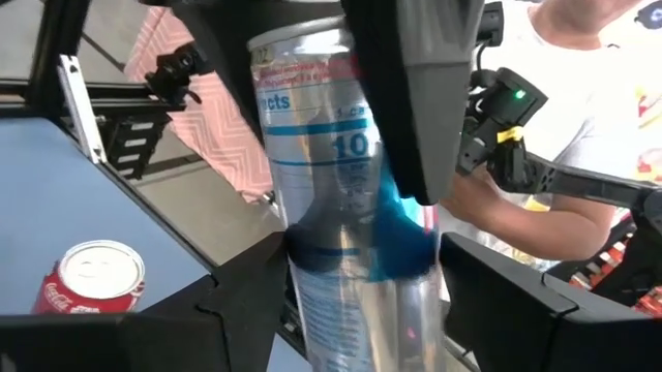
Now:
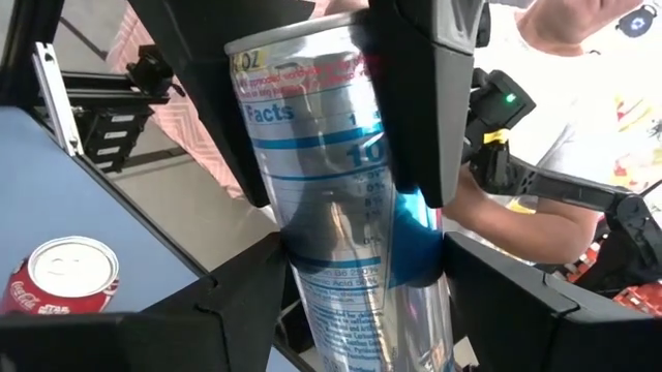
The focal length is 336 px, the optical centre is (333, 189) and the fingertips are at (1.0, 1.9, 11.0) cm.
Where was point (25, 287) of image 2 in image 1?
[58, 289]
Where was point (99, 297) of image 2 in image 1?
[127, 298]
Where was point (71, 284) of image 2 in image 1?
[101, 286]
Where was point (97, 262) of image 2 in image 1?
[124, 265]
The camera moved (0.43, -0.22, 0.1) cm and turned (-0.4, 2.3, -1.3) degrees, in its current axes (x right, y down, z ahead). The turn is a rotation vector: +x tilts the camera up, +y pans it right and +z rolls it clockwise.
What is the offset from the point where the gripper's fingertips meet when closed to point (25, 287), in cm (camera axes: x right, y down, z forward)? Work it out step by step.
Same point in image 1: (58, 289)
Lens distortion: small
With the camera's turn undone = (58, 289) rotated by (0.4, -2.3, 1.3) degrees = (33, 283)
Parallax in x = 33 - 25 = 8 px, too small to triangulate
Depth ~ 22.2 cm
Right of the camera ~ -20.7 cm
Down from the camera ~ 6.6 cm
From the fingertips = (right, down, depth) - fingertips = (-20.7, 6.6, 22.2) - (1.0, 1.9, 11.0) = (-21.7, 4.7, 11.2) cm
Between the fingers? no
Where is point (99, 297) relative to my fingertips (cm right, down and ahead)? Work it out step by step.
Same point in image 1: (127, 298)
Lens distortion: small
With the camera's turn undone = (127, 298) rotated by (0.4, -2.3, 1.3) degrees = (106, 293)
Parallax in x = 106 - 99 = 7 px, too small to triangulate
Depth ~ 25.1 cm
Right of the camera ~ -17.7 cm
Down from the camera ~ 8.2 cm
From the fingertips = (right, down, depth) - fingertips = (-17.7, 8.2, 25.1) - (1.0, 1.9, 11.0) = (-18.7, 6.3, 14.1) cm
Between the fingers? no
